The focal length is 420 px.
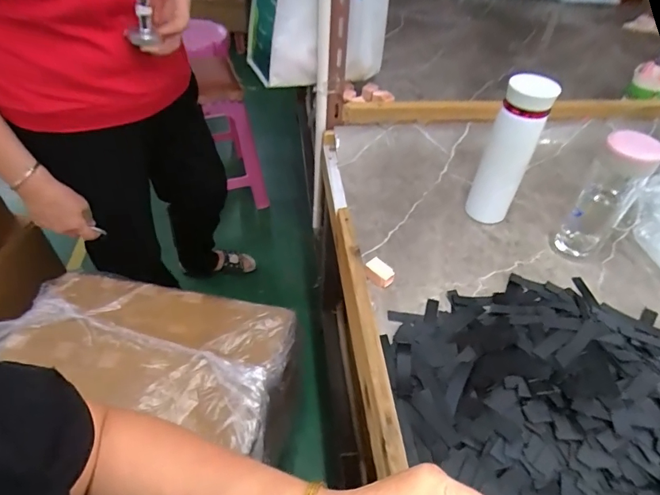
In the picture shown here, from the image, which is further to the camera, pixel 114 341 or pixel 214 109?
pixel 214 109

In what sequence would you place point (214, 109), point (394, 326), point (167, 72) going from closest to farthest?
point (394, 326)
point (167, 72)
point (214, 109)

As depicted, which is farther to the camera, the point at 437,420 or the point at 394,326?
the point at 394,326

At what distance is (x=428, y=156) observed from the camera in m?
0.808

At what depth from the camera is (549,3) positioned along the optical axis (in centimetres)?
146.4

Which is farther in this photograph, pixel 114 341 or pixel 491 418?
pixel 114 341

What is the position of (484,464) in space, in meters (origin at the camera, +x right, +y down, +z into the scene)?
(0.149, 0.209, 0.408)

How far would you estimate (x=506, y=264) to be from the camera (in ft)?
2.033

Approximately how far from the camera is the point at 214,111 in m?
1.478

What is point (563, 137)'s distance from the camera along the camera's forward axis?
2.783ft

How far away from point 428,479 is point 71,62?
67.2 centimetres

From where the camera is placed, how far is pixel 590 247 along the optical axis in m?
0.625

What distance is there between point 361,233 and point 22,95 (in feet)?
1.724

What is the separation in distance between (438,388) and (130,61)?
2.030 feet

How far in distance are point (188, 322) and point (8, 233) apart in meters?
0.755

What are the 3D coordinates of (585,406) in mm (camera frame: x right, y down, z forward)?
(234, 146, 388)

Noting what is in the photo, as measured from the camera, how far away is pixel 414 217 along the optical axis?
26.94 inches

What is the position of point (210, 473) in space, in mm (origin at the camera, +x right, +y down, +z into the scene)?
(-81, 154, 289)

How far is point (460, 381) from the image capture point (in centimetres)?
45.9

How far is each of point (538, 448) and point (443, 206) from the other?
1.308 ft

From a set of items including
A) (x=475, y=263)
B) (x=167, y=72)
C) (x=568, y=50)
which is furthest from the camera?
(x=568, y=50)

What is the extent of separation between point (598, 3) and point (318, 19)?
4.185 ft

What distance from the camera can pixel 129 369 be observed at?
68.8 centimetres
